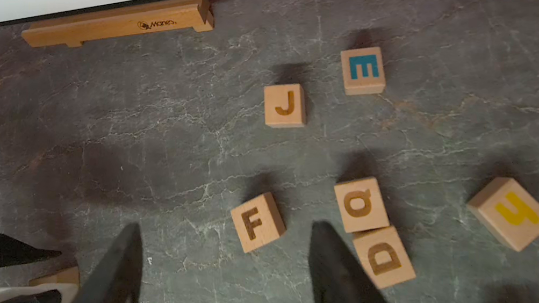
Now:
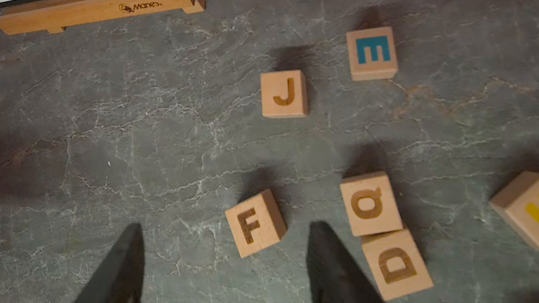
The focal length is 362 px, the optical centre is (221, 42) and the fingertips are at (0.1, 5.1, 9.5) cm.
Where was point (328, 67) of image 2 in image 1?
[324, 83]
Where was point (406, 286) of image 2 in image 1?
[392, 277]
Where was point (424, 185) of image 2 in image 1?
[409, 189]
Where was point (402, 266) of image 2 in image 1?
[389, 259]
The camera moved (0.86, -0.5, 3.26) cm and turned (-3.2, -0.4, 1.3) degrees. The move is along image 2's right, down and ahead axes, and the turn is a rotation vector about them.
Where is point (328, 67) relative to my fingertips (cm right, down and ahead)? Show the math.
In image 1: (324, 83)
Lens distortion: small
Without the rotation = (324, 83) rotated by (3.2, 0.4, -1.3) degrees = (327, 60)
Parallax in y = 60 - 67 = -7 px, too small to triangulate
Estimated depth ≈ 27.8 cm
Right of the camera = (x - centre x) × depth / focal length = (328 - 221) × 27.8 / 362 = 8.2 cm
Down from the camera = (y - centre y) × depth / focal length = (67 - 42) × 27.8 / 362 = 1.9 cm
Offset = (right, down, depth) - fingertips = (8.2, 1.9, 27.8) - (0.1, 5.1, 9.5) = (8.1, -3.2, 18.3) cm
Between the fingers? no
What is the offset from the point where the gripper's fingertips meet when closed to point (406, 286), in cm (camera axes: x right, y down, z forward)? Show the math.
In image 1: (392, 277)
Lens distortion: small
Without the rotation = (392, 277) rotated by (3.2, 0.4, -1.3) degrees = (394, 246)
Parallax in y = 246 - 286 = -40 px
Pixels from centre = 246 - 42 = 204 px
Depth = (focal length × move down - pixels from centre × move ahead) / parallax = (362 × (-0.5) - 204 × 3.26) / (-40) = (-181 - 665.04) / (-40) = -846.04 / (-40) = 21.2 cm
Right of the camera ≈ 10.9 cm
Down from the camera ≈ 13.4 cm
Offset = (right, down, depth) - fingertips = (10.9, 13.4, 21.2) - (0.1, 5.1, 9.5) = (10.8, 8.3, 11.7) cm
Between the fingers? no
